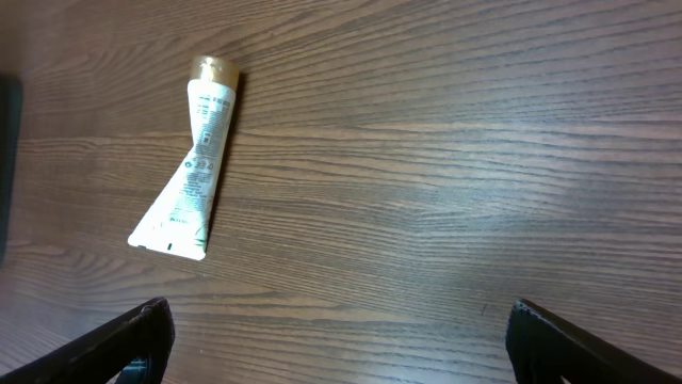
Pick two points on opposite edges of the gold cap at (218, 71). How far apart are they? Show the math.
Actual size ≈ 4.6 cm
Opposite edges: (192, 65), (238, 77)
Apparent size = √((238 − 192)² + (77 − 65)²) = 48 px
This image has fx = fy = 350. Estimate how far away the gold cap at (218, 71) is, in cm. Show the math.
Depth = focal length × actual size / apparent size = 350 × 4.6 / 48 = 33.5 cm
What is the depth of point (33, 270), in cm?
52.5
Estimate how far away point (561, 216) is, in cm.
24.9
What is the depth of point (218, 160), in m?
0.350
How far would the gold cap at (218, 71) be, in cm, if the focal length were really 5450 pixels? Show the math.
Depth = focal length × actual size / apparent size = 5450 × 4.6 / 48 = 522.3 cm
